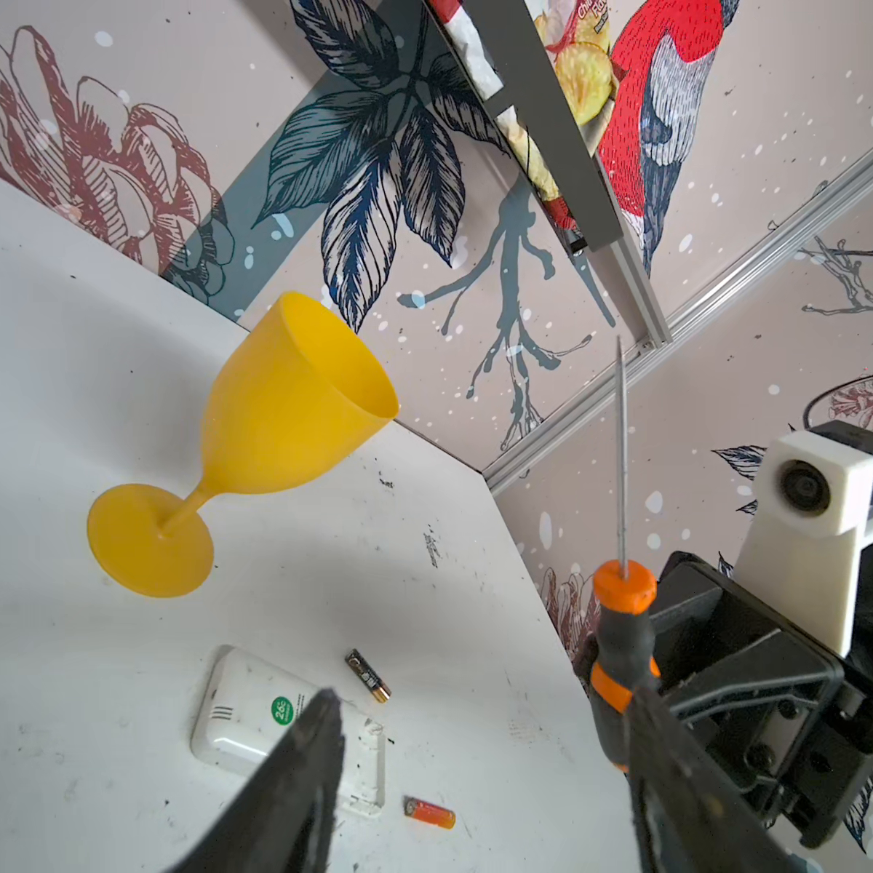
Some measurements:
If this photo were flipped horizontally, would the black-and-gold battery at pixel [355, 659] appear on the left or right side of the gripper?
(1) left
(2) right
(2)
Turn this photo upside down. Is the black-and-gold battery at pixel [355, 659] then to the left or right of the gripper?
(1) right
(2) left
(1)
If the photo were a map with north at the top, would the orange battery at pixel [423, 810] be south of the black-and-gold battery at pixel [355, 659]?
(1) no
(2) yes
(2)
